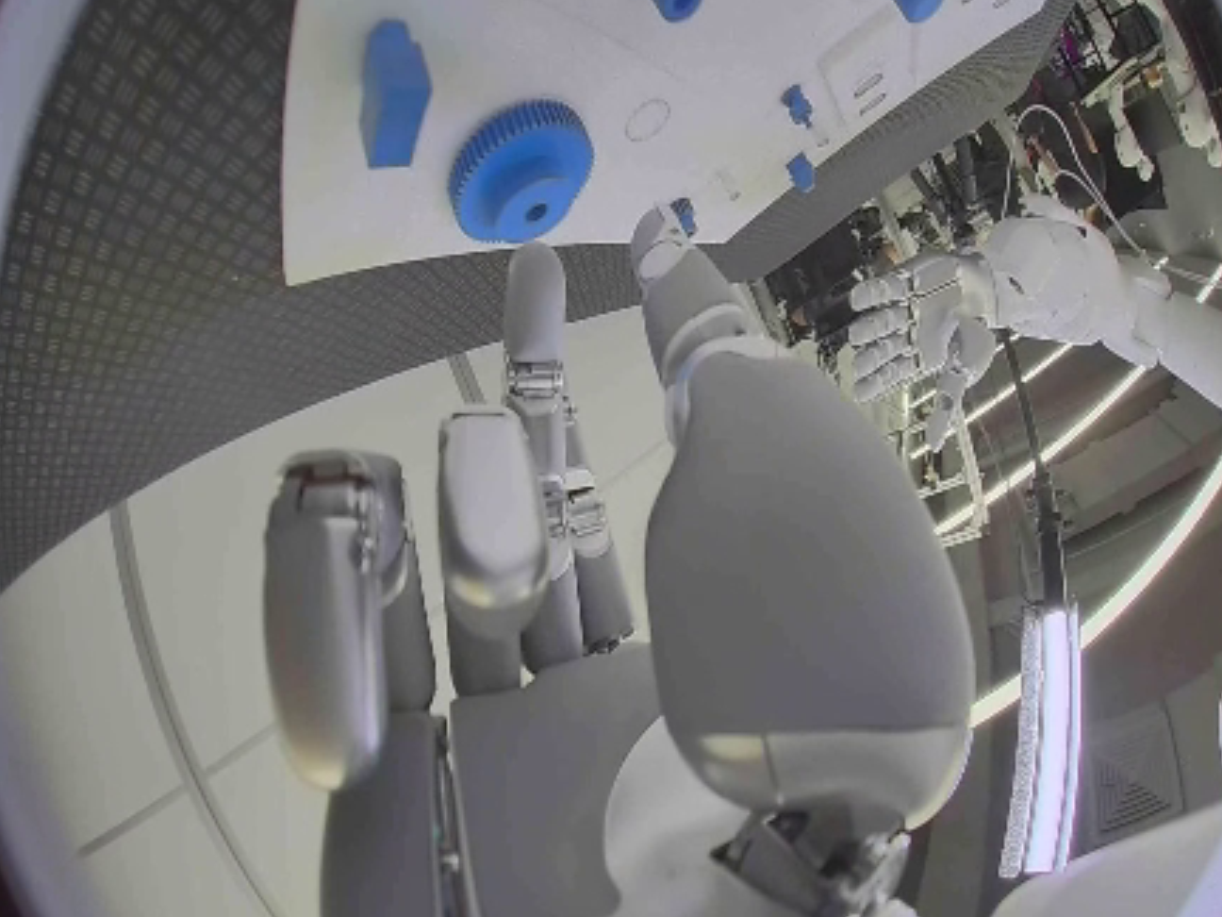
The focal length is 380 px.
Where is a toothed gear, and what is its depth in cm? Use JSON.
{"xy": [524, 168], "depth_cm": 12.1}
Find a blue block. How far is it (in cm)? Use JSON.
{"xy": [397, 86], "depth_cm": 5.9}
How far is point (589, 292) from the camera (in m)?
0.333
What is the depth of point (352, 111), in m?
0.075
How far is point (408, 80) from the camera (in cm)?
6.1
